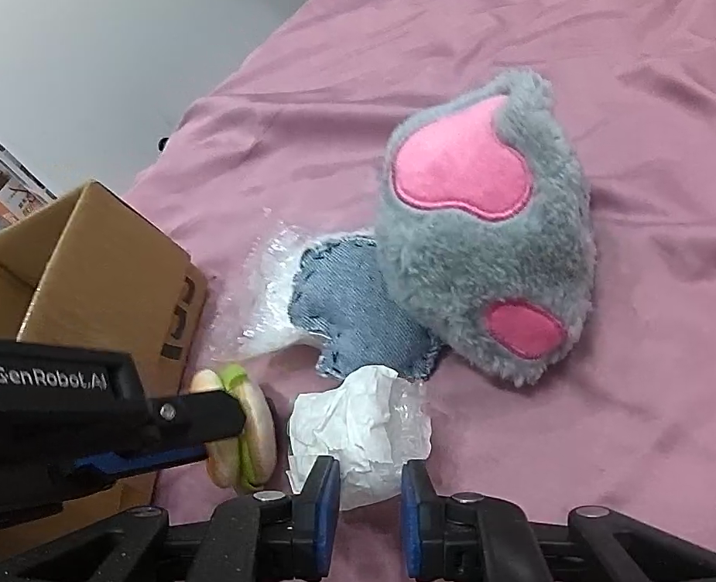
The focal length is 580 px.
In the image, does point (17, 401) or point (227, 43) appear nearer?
point (17, 401)

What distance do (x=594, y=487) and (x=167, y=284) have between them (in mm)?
225

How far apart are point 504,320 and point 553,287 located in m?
0.018

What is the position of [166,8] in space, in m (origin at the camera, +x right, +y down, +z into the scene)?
(-0.482, -0.718, 1.283)

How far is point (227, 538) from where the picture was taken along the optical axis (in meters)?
0.078

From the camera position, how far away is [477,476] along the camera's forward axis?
17.9 cm

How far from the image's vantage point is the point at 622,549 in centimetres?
7.7

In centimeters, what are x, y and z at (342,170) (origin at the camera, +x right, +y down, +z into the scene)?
(-0.9, -6.7, 32.0)

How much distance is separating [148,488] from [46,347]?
16.2 centimetres

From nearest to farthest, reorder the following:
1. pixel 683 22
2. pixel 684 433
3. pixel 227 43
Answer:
pixel 684 433 → pixel 683 22 → pixel 227 43

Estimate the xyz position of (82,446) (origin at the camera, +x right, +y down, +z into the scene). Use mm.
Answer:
(-71, 39, 132)

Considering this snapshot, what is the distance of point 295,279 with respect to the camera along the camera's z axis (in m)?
0.229

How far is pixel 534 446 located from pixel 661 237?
88 millimetres

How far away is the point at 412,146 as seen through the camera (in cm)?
17.9

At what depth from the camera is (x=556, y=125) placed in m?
0.159

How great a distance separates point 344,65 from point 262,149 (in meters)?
0.086

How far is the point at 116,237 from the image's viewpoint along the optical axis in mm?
267

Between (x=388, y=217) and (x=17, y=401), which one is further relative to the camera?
(x=388, y=217)

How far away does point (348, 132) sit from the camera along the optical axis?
1.098 feet

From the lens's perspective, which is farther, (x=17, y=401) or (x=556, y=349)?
(x=556, y=349)

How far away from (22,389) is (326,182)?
0.235 meters

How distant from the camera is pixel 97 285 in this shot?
252mm

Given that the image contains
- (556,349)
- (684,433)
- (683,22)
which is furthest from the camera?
(683,22)
